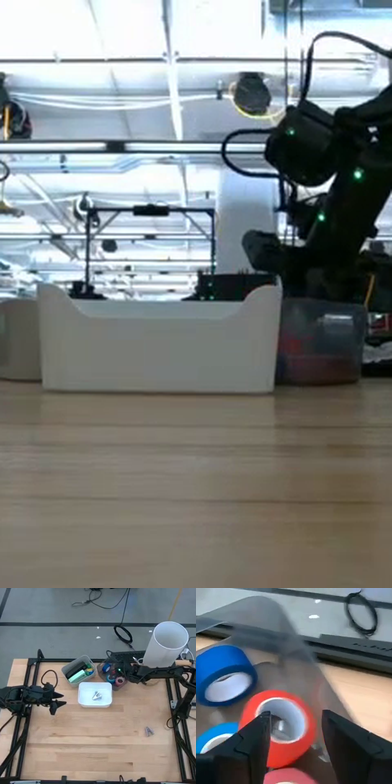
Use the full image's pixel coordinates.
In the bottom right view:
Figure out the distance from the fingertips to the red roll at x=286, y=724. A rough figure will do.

About 5 centimeters from the red roll at x=286, y=724.

